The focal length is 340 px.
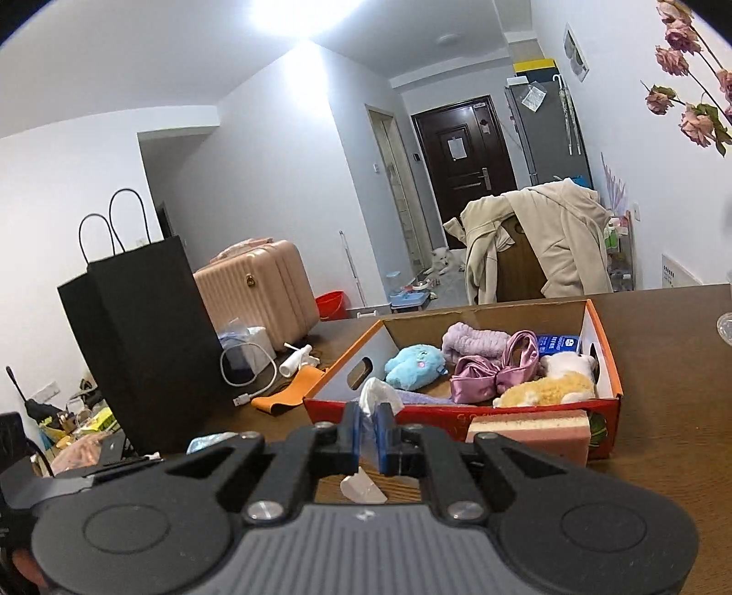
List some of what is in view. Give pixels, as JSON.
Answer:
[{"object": "white cloth", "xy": [378, 396]}]

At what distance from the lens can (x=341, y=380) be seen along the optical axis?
0.440 metres

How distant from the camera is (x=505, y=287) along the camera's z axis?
1.105m

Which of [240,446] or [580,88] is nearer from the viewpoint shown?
[240,446]

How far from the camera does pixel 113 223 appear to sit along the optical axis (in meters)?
2.072

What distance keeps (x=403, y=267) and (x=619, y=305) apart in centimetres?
305.4

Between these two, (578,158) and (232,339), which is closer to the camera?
(232,339)

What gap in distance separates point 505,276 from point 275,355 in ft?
2.651

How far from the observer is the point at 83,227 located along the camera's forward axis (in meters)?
1.841

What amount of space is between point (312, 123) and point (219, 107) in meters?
1.280

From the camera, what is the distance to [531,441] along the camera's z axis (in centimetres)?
22.3

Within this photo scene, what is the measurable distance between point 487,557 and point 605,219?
116.4 centimetres

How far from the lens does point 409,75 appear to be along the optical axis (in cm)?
359.2

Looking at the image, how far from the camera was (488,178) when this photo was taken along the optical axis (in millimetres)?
4109

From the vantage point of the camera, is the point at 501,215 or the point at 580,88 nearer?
the point at 501,215

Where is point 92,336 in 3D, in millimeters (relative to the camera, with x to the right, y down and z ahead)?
(-421, 10, 394)

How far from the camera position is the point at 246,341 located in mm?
660

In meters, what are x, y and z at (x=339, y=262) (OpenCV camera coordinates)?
(-0.265, -0.624, 3.110)
